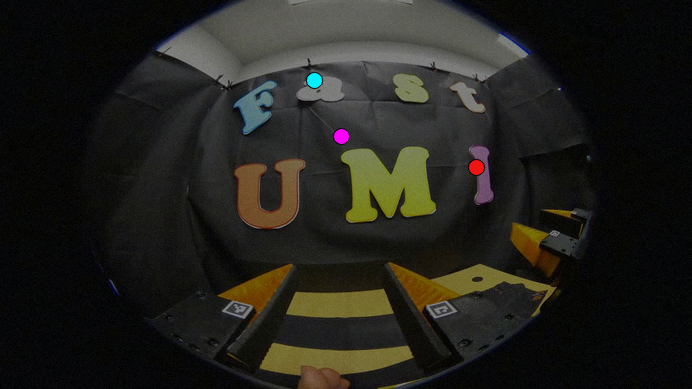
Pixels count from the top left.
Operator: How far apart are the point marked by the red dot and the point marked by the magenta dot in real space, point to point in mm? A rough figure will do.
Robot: 589 mm
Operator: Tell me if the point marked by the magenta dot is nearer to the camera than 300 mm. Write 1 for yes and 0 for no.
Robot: 0
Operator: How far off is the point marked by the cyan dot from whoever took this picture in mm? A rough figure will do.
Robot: 654 mm
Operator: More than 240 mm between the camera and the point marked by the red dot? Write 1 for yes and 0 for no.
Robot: 1
